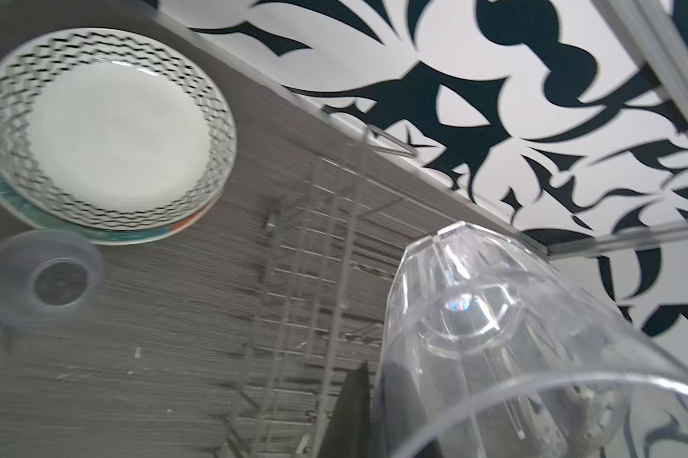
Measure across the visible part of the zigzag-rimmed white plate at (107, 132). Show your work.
Real size: about 19.8 cm
Edges: (107, 29), (107, 229)
Size in the image = 229 - 29 = 200 px
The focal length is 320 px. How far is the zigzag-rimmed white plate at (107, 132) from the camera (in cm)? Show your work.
Depth = focal length * real size / size in the image = 320 * 19.8 / 200 = 31.7 cm
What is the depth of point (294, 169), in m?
0.502
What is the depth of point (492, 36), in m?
0.423
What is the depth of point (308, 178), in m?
0.513
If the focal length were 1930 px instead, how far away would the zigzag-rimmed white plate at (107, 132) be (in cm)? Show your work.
Depth = focal length * real size / size in the image = 1930 * 19.8 / 200 = 191.1 cm
